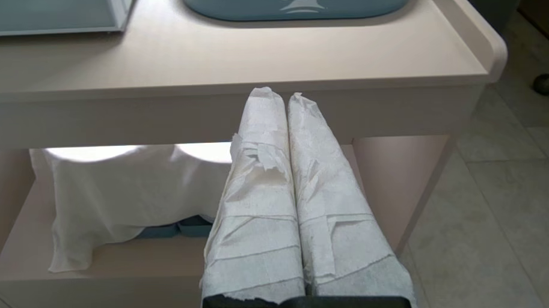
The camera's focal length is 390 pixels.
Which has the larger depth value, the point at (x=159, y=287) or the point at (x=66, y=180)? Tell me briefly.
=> The farther one is the point at (x=159, y=287).
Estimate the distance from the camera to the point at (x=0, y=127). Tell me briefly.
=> 443 millimetres or so.
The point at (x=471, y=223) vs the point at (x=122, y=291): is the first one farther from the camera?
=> Yes.
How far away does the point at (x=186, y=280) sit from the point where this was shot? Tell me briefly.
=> The camera is 794 millimetres from the point at (x=186, y=280).
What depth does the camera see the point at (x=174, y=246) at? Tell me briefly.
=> Close to 815 millimetres.
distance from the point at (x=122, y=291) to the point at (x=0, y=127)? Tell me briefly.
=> Around 492 millimetres, point to point.
